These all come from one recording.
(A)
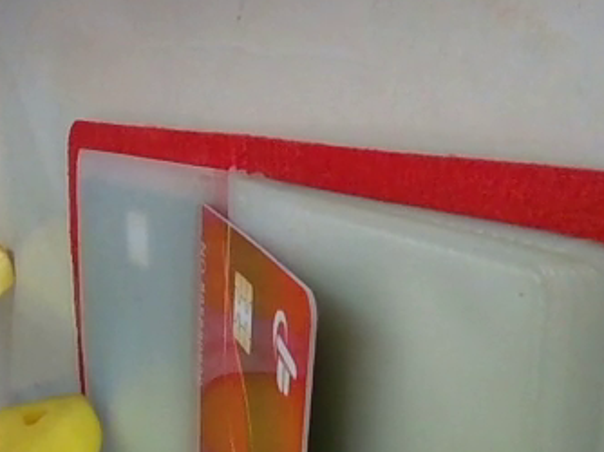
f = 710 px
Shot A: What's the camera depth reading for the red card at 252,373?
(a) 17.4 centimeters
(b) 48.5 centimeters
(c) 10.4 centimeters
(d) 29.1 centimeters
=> c
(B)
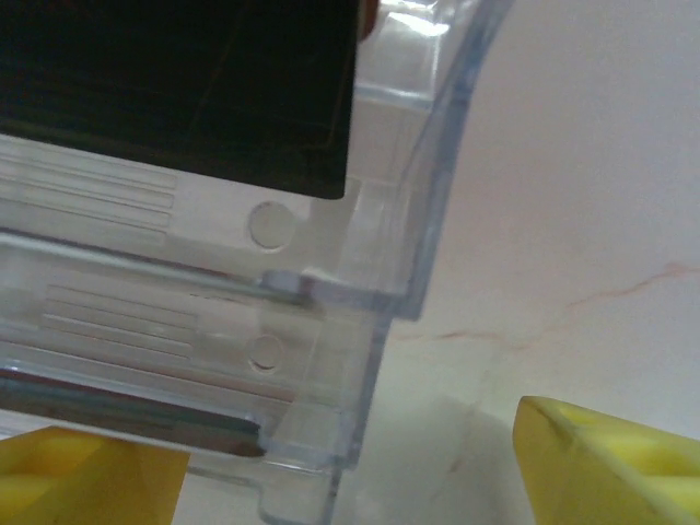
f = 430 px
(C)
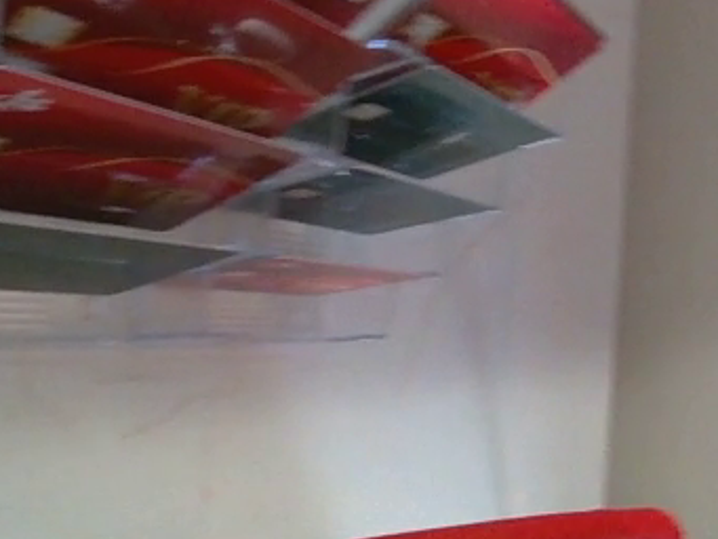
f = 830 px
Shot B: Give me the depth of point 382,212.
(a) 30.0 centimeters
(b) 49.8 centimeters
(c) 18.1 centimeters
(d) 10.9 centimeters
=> d
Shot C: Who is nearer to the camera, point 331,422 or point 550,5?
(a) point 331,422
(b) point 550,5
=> b
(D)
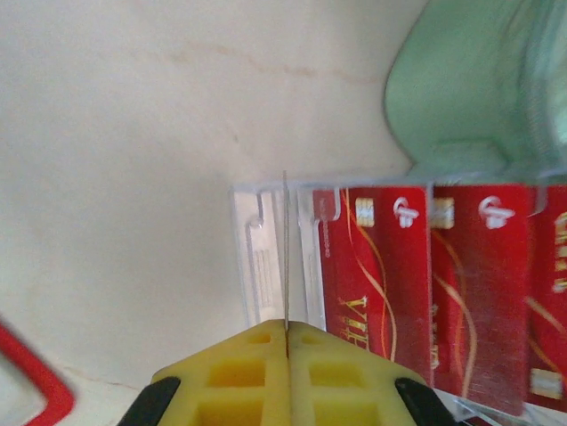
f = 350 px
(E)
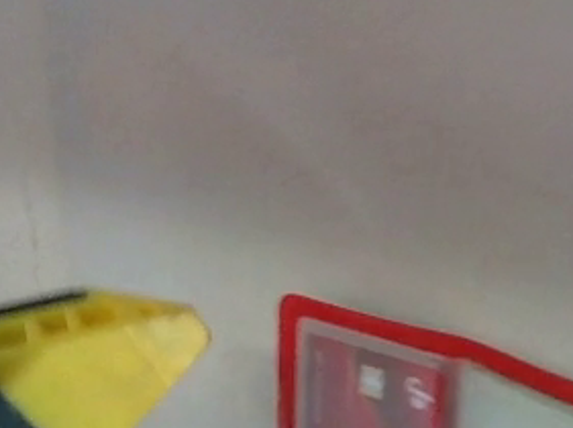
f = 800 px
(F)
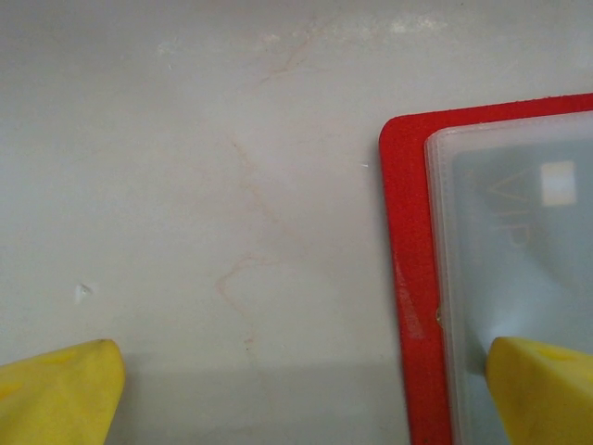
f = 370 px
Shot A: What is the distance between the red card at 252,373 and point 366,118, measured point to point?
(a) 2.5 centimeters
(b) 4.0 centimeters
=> b
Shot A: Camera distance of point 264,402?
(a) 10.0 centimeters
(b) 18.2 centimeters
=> a
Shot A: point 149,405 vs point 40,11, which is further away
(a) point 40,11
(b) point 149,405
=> a
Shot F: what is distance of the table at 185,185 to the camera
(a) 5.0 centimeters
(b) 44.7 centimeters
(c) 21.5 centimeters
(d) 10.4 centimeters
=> d
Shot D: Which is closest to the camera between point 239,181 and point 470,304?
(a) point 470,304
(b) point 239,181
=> a
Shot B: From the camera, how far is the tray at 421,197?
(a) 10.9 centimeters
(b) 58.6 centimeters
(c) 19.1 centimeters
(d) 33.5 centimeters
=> a
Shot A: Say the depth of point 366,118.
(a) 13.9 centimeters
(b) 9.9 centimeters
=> b
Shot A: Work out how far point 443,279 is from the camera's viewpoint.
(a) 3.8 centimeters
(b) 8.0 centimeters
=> b
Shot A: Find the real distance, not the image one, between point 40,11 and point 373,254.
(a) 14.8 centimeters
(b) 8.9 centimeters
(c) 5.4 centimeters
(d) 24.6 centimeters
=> a
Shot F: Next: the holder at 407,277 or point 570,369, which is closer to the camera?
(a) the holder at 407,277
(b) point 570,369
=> b
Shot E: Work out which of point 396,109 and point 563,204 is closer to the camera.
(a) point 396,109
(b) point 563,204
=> b
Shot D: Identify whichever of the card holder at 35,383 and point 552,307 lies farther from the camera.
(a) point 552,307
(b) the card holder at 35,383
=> b
